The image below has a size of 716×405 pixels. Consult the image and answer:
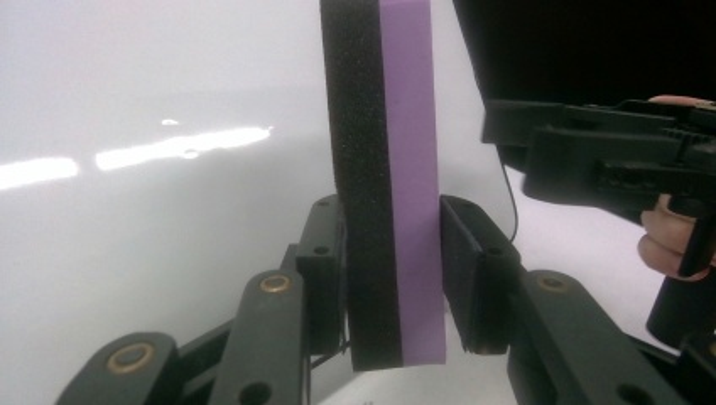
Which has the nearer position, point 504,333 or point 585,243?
point 504,333

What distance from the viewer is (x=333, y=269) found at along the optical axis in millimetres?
66

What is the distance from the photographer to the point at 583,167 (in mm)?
118

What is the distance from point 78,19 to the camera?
5.69 inches

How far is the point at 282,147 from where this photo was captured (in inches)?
7.43

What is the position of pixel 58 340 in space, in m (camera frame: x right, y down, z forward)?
(-0.102, 0.047, 0.124)

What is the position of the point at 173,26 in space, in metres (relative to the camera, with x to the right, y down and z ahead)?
(-0.085, -0.081, 0.167)

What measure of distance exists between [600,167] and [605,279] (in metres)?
0.270

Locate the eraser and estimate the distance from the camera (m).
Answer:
[384, 169], 0.086 m

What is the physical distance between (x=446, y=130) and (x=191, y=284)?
0.205m

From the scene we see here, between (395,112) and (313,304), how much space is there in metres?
0.046

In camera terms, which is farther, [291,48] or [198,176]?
[291,48]

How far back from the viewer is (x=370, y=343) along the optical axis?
94 mm

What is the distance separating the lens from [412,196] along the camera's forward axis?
0.088 m

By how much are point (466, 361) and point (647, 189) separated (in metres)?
0.154

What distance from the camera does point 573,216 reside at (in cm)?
42.2

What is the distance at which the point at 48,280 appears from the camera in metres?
0.125
